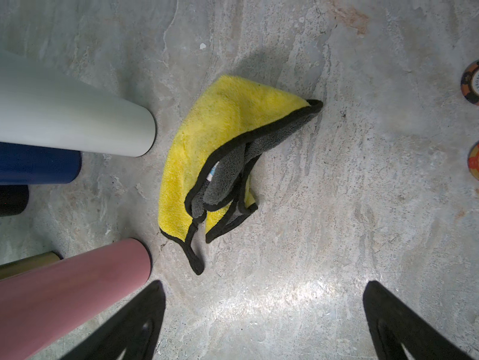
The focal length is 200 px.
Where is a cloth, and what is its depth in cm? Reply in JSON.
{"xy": [245, 115], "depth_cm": 17.9}
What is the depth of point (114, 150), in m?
0.24
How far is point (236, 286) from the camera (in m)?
0.25
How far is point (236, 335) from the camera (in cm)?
24.7
